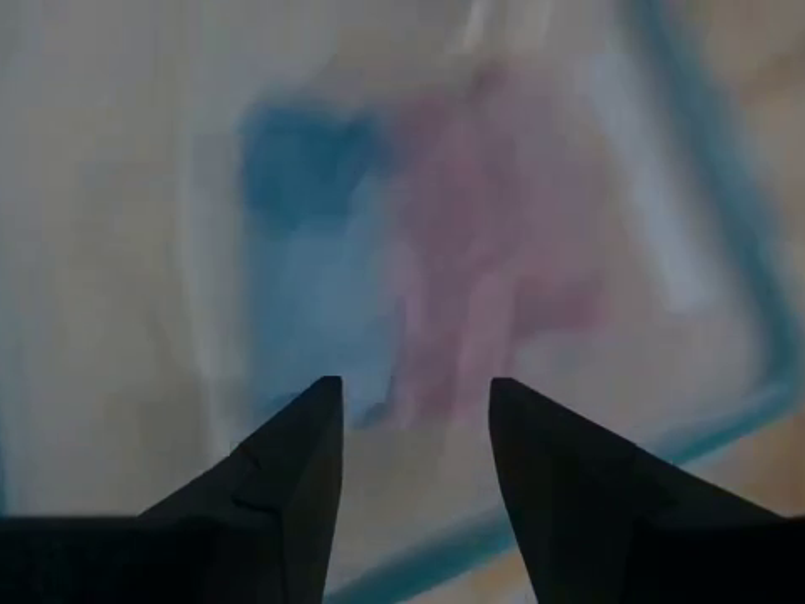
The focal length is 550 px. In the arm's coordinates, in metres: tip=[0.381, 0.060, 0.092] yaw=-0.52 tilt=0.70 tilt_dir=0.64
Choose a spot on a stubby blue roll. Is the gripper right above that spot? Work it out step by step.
Stubby blue roll: pixel (321, 309)
Spot straight below the gripper: (316, 430)
Gap right in the image ≈ -0.001 m
Gap up in the image ≈ 0.043 m
Image right, in the arm's axes = (cos(yaw), sin(yaw)) = (cos(-0.52), sin(-0.52)) = (0.868, -0.497)
Image up, in the arm's axes = (-sin(yaw), cos(yaw)) = (0.497, 0.868)
Move = gap right · image right + gap up · image up = -0.001 · (0.868, -0.497) + 0.043 · (0.497, 0.868) = (0.021, 0.038) m
New position = tip + move = (0.381, 0.060) + (0.021, 0.038) = (0.402, 0.098) m
Distance to move = √(0.021² + 0.038²) = 0.043 m
Lined up (within 0.02 m)? 0.043 ≥ 0.02, so no
